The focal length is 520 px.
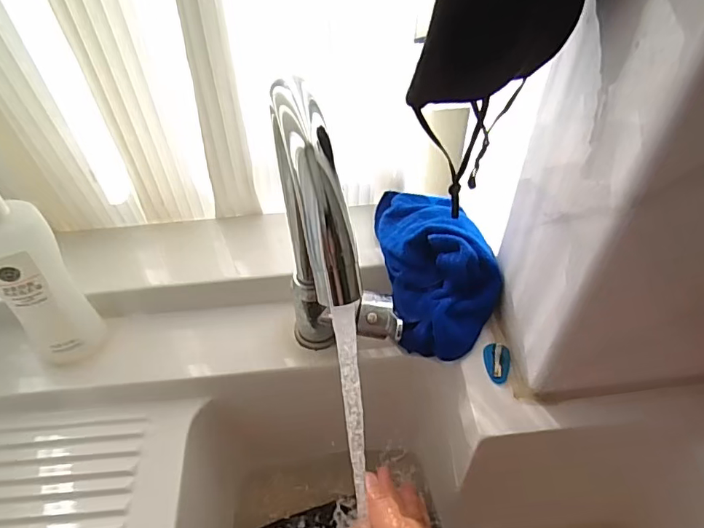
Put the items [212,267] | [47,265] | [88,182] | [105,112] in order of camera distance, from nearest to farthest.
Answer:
[47,265], [105,112], [88,182], [212,267]

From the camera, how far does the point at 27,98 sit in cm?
45.1

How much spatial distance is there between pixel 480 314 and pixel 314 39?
0.934 feet

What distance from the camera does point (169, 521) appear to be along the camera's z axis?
1.406 ft

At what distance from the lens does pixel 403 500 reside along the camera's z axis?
451 mm

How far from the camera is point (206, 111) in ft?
1.537

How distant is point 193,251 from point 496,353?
0.381 m

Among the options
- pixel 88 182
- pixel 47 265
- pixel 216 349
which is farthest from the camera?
pixel 216 349

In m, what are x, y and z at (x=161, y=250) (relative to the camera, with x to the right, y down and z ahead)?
(-0.228, -0.016, 0.620)

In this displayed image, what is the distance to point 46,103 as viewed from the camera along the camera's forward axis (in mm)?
457

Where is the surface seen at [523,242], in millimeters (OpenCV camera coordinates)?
(139, -17, 421)

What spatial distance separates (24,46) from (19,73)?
0.025m

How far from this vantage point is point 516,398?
0.433 meters

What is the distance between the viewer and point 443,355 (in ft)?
1.516

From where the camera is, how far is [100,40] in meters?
0.424

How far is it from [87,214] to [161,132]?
147mm

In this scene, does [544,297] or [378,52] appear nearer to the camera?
[544,297]

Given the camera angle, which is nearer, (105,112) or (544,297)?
(544,297)

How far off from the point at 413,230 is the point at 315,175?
0.893 ft

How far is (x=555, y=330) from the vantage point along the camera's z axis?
14.90 inches

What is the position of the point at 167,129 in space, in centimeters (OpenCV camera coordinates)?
(-17.7, -12.9, 49.7)

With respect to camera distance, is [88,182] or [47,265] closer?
[47,265]

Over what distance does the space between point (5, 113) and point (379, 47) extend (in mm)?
343
